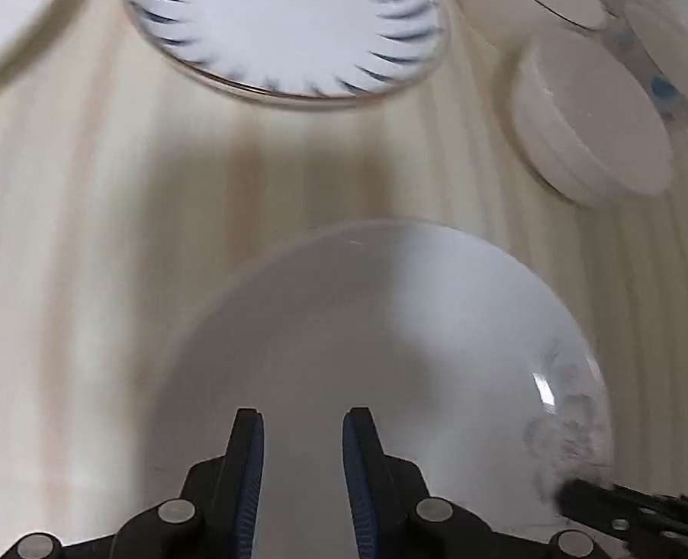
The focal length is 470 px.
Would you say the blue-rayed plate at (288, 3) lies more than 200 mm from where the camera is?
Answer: yes
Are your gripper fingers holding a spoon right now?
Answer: No, there is no spoon between your fingers.
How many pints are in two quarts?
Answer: Four pints
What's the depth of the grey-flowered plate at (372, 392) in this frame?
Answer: 173 mm
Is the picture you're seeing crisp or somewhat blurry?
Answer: Somewhat blurry
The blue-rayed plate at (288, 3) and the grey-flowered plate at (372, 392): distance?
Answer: 227 mm
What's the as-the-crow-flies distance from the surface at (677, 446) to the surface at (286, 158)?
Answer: 299 mm
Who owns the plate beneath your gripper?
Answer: Can't tell from the photo
